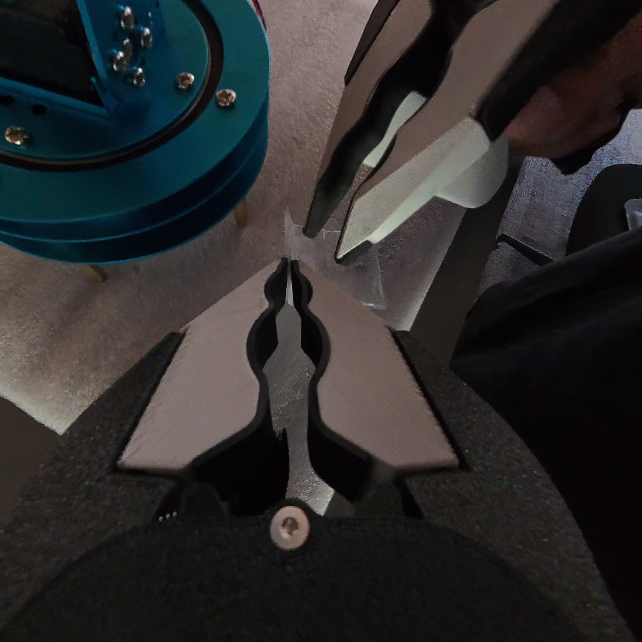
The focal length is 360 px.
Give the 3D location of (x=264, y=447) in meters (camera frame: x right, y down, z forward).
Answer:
(-0.012, 0.026, 0.075)

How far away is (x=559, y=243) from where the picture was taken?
1517mm

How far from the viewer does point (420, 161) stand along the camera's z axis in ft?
0.383

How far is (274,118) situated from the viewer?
0.631ft

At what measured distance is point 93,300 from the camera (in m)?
0.153

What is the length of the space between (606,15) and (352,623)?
143 mm

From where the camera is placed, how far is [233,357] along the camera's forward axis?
3.40 inches

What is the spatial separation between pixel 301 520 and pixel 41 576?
0.037 meters

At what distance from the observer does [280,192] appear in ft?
0.592

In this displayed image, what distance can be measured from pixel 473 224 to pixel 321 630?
0.635 feet

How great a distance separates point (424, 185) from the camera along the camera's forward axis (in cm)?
12.1

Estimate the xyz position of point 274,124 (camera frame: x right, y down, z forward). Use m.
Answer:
(-0.027, -0.110, 0.191)

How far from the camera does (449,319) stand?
18.1 centimetres

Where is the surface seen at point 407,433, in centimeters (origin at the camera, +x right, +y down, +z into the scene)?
(1.6, 2.2, 7.3)

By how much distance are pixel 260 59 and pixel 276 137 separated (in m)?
0.080

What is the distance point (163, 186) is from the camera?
0.311ft
